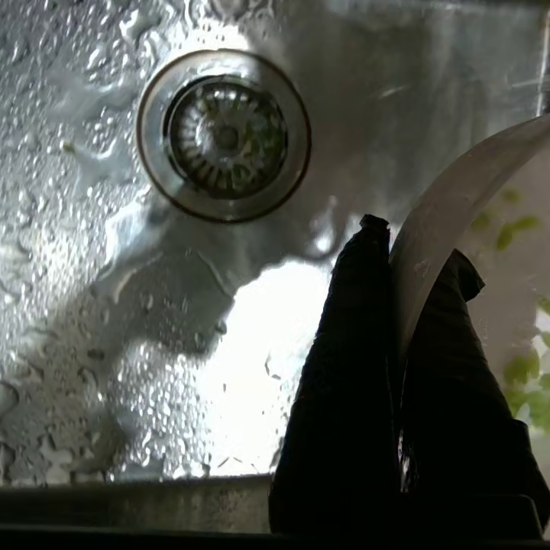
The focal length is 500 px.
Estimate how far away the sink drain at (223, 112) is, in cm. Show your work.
True size ≈ 11.2 cm
Opposite edges: (223, 50), (223, 221)
Apparent size = 221 − 50 = 171 px
Depth = focal length × true size ÷ apparent size = 500 × 11.2 ÷ 171 = 32.7 cm
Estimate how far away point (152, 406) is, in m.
0.38
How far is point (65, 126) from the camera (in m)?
0.32
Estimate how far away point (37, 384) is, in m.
0.36
